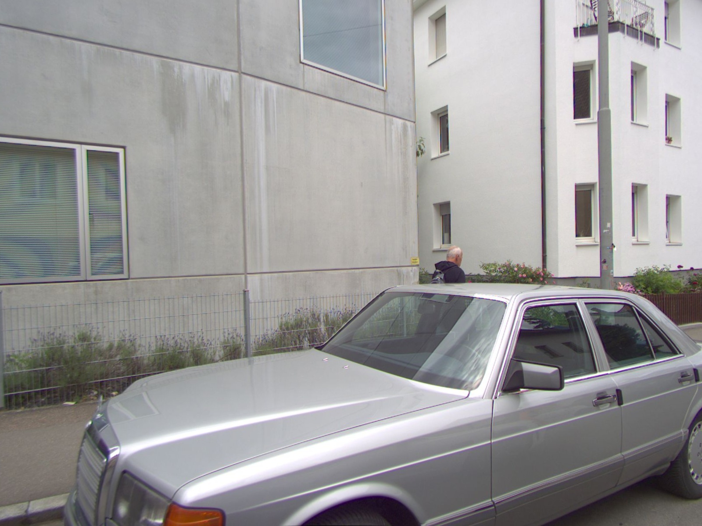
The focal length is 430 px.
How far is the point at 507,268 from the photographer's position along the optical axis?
11.4 m

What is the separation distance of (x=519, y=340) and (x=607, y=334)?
0.78 metres

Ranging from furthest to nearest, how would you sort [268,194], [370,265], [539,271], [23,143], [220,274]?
[539,271] > [370,265] > [268,194] > [220,274] > [23,143]

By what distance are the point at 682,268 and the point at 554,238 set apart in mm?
4703

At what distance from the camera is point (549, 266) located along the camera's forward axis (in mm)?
11690

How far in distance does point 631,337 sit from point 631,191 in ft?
37.3

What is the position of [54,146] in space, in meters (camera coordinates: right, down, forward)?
(-3.68, -1.39, 5.27)

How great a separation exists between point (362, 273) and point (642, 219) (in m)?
9.30

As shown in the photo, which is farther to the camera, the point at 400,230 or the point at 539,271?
the point at 539,271

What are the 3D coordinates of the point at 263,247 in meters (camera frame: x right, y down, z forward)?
(-1.37, -0.24, 6.70)

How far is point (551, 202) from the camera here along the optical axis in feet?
38.1

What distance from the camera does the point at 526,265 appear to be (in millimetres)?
12277

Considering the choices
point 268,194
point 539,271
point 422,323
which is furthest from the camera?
point 539,271

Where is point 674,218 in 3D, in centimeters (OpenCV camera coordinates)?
(1112, -146, 1519)

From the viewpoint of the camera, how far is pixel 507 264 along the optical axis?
12806 millimetres

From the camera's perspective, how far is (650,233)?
12.7 metres

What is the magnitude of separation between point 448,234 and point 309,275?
8619mm

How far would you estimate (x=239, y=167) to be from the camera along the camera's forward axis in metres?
6.45

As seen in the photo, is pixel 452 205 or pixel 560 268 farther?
pixel 452 205

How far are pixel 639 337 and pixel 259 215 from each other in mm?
5099

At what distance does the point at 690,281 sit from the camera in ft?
43.1

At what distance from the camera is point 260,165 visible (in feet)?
21.8
